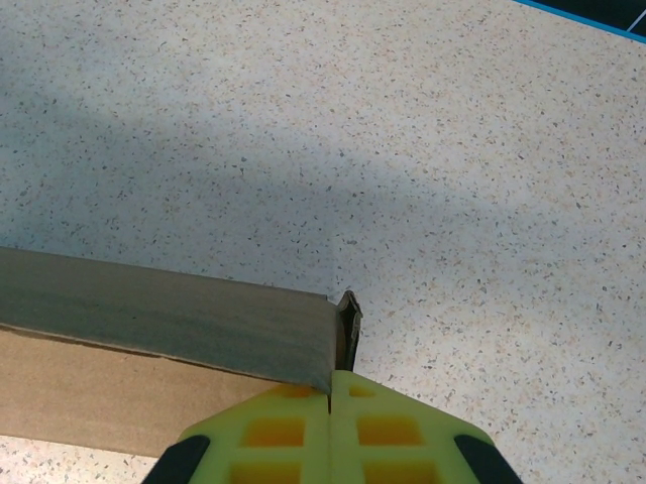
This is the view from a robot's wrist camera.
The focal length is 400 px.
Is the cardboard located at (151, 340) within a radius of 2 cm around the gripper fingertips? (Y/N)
N.
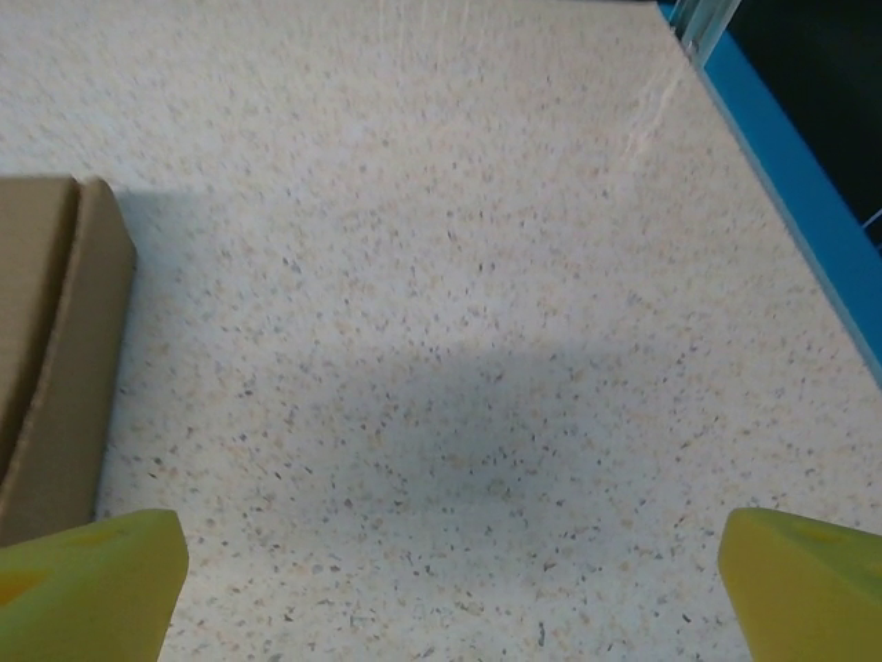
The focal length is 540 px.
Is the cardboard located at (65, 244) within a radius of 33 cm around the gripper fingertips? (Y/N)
Y.
